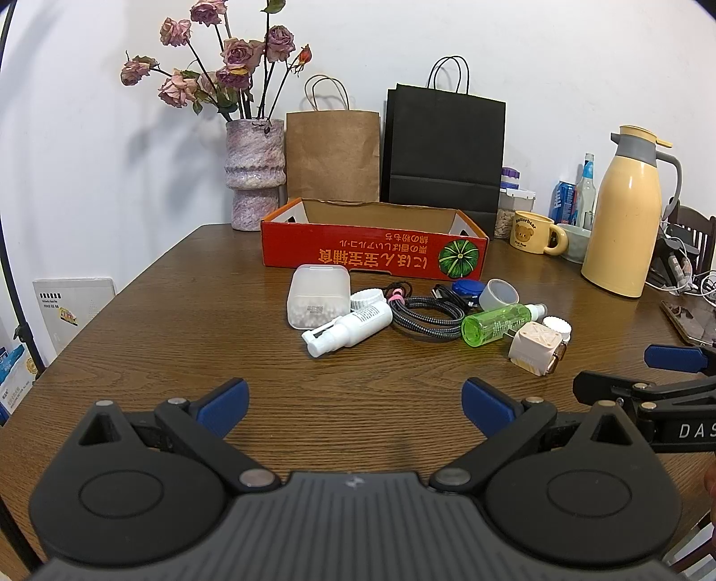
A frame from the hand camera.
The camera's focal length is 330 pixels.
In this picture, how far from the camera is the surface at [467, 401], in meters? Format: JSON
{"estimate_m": 0.130}
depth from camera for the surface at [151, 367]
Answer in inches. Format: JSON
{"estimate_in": 10.3}
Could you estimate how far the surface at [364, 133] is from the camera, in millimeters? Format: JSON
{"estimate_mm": 662}
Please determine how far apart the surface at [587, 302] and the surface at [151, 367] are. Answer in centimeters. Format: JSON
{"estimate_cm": 58.4}
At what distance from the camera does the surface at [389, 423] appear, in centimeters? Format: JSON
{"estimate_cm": 22.9}
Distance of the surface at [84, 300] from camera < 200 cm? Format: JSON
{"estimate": true}
